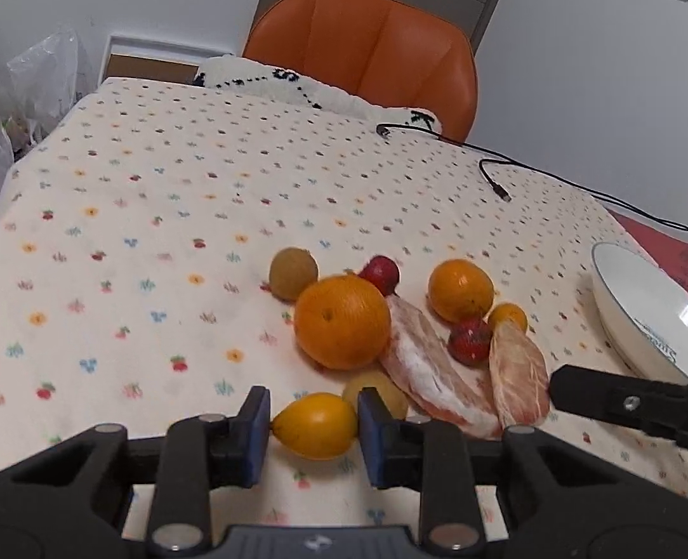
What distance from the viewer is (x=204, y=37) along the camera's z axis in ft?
4.855

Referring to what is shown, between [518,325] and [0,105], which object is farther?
[0,105]

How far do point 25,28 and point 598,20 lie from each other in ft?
6.329

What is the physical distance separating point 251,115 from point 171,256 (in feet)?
0.852

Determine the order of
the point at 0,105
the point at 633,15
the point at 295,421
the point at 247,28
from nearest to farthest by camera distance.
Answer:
the point at 295,421
the point at 633,15
the point at 0,105
the point at 247,28

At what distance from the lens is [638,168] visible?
42.41 inches

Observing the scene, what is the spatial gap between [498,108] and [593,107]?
0.452m

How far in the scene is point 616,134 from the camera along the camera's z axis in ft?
3.755

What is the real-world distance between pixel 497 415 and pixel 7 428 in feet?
0.673

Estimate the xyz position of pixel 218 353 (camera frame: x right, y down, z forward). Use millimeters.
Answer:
(-54, 32, 198)

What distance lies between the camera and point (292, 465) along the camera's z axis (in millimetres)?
168

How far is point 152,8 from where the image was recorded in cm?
135.0

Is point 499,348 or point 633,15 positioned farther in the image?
point 633,15

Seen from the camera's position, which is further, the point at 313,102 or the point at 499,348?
the point at 313,102

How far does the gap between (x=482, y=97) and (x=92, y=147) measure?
5.567ft

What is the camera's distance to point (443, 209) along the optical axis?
0.414 meters

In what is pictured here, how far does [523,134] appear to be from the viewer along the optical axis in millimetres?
1501

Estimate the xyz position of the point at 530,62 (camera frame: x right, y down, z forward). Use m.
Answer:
(0.673, -0.773, 1.472)

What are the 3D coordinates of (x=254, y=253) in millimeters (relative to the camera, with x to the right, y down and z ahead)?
(-50, -15, 263)

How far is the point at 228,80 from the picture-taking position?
0.796 meters

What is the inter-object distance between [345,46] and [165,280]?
33.41 inches

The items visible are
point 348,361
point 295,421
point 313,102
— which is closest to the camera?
point 295,421

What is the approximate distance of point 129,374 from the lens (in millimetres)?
172
